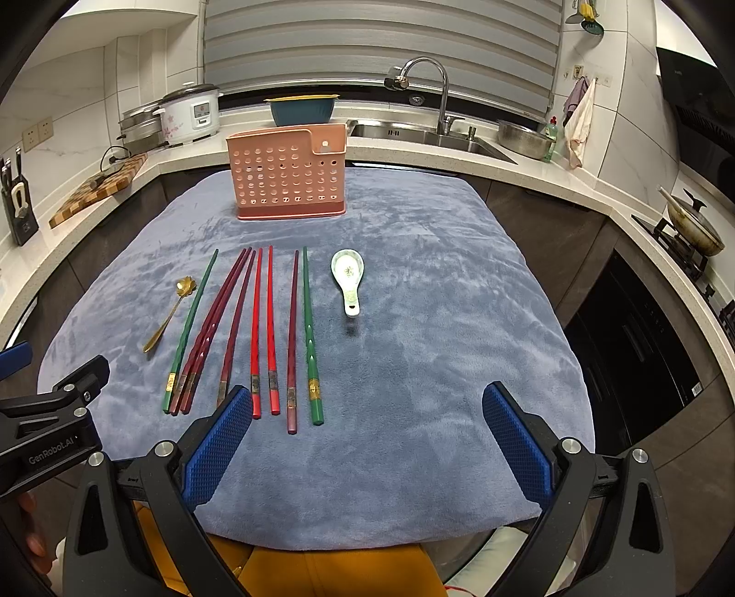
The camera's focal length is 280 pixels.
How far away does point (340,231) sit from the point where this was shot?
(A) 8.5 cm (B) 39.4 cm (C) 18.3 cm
B
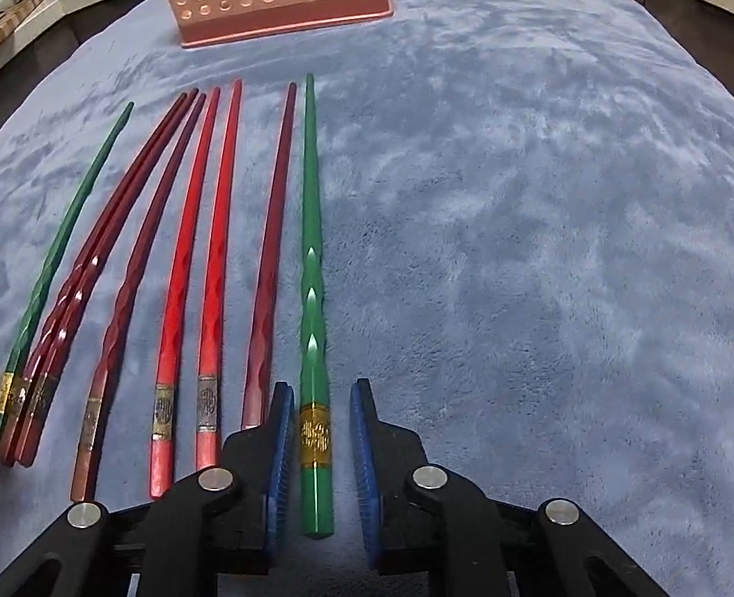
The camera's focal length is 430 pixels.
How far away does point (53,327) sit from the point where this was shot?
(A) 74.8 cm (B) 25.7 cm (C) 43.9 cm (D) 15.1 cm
D
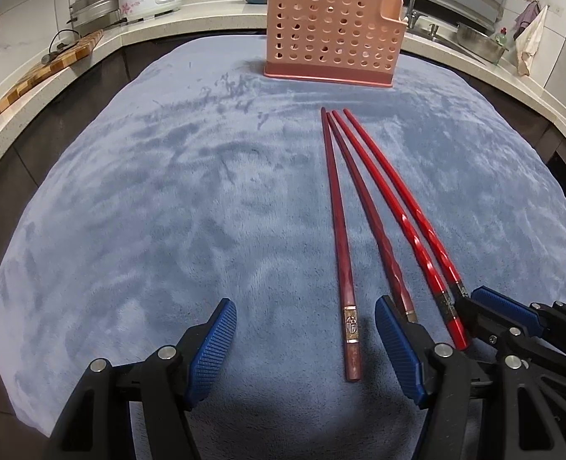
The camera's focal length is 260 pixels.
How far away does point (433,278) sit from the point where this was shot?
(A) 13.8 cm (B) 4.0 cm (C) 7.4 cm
A
